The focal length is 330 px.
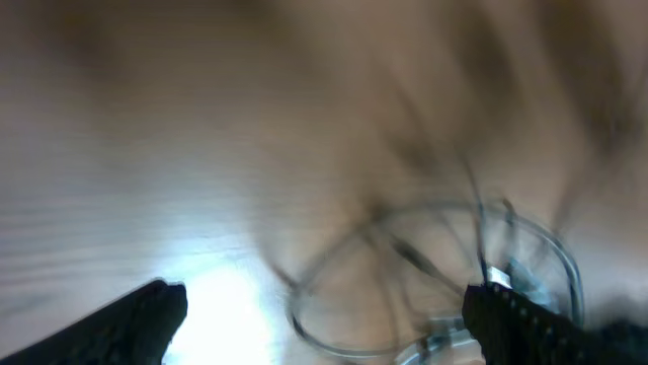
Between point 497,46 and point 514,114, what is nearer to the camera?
point 497,46

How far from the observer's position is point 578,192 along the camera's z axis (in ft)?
1.28

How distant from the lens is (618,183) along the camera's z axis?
0.43 meters

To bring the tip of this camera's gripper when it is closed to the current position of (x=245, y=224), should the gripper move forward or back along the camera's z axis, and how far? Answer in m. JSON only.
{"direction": "forward", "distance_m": 0.120}

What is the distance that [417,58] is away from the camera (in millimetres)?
254

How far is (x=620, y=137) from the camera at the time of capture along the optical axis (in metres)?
0.41

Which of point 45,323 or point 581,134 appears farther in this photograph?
point 581,134

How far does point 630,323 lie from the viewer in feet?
1.73

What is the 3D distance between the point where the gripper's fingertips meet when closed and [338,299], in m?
0.17

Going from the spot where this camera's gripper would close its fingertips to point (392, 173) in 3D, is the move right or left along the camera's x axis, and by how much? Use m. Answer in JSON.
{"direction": "right", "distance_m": 0.054}

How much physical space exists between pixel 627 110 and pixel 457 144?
0.979 ft

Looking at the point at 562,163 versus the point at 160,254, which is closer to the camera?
the point at 160,254

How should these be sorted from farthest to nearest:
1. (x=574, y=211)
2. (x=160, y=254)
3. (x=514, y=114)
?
1. (x=574, y=211)
2. (x=514, y=114)
3. (x=160, y=254)

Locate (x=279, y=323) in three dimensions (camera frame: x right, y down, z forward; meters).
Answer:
(-0.034, 0.103, 0.239)

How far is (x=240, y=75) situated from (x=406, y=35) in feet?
0.43

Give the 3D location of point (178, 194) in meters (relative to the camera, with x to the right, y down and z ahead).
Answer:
(-0.087, 0.007, 0.194)

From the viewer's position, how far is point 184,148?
19.1cm

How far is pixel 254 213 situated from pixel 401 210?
12.3 cm

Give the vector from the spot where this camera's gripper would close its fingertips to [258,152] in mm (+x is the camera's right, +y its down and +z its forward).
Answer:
(-42, -53, 116)

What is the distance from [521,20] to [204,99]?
11.47 inches

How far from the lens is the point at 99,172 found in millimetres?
174

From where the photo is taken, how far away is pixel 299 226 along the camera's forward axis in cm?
23.3

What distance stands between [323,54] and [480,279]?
0.888 ft

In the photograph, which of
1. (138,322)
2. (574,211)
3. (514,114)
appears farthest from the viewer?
(574,211)

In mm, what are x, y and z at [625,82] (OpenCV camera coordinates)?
(365, -122, 398)

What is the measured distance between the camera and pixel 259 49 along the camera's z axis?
0.20m

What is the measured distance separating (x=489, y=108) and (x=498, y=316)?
0.853 ft
